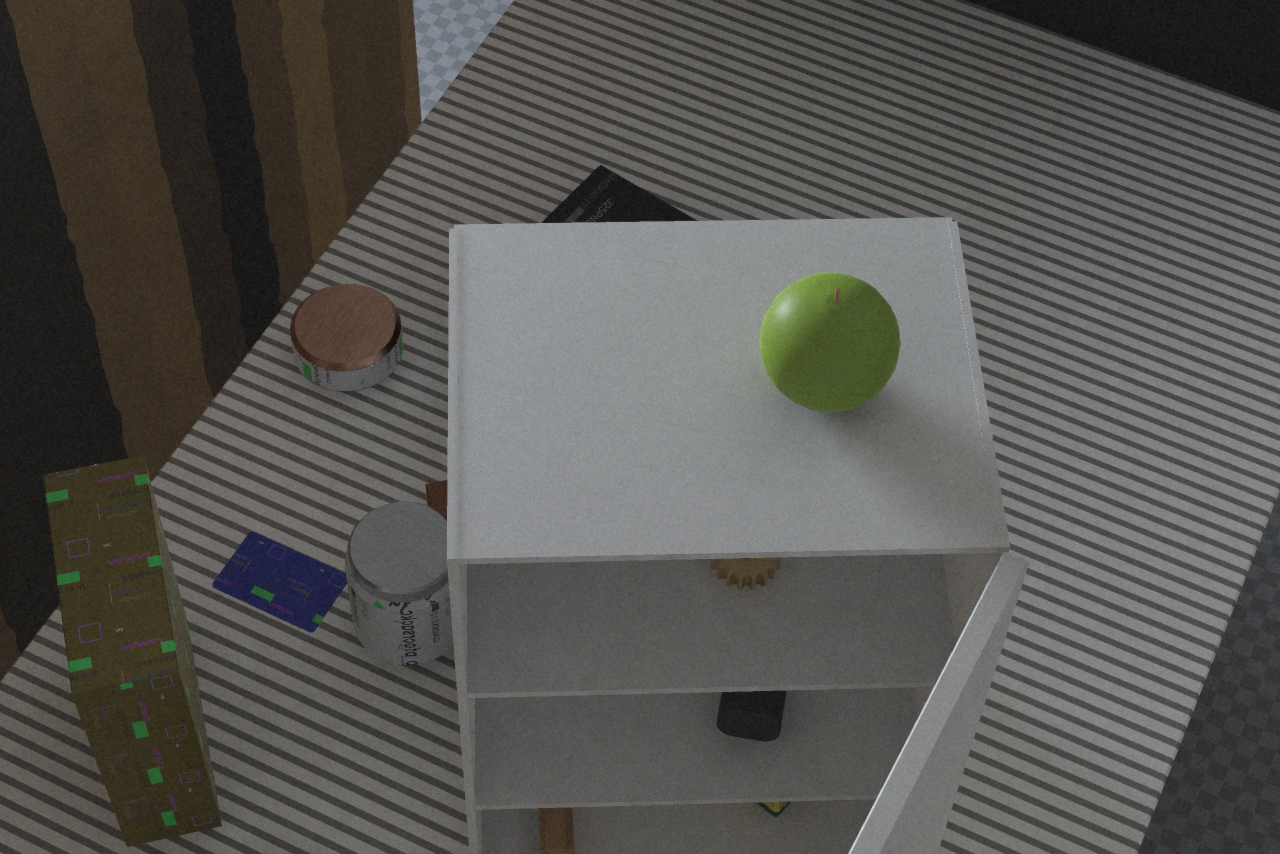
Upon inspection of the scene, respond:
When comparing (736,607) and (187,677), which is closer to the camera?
(736,607)

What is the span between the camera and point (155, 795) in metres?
1.474

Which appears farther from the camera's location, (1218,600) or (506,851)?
(1218,600)

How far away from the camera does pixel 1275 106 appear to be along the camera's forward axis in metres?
1.945

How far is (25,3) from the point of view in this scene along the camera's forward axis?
172.6 centimetres

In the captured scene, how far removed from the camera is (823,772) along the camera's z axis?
140.5cm

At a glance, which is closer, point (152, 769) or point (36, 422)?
point (152, 769)

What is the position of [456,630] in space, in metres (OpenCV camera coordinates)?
(-0.098, 0.109, 1.212)

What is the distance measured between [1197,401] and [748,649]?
0.619m

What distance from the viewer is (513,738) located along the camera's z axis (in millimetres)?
1413

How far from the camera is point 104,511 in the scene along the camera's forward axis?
1.424 meters

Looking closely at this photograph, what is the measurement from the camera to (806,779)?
1402 millimetres

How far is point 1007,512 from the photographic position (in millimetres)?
1699

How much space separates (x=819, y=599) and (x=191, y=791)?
0.453 m

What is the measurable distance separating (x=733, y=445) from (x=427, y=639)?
1.473ft

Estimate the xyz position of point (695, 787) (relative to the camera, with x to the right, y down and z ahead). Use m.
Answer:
(0.034, 0.222, 1.397)

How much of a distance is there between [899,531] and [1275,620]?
1.572 m
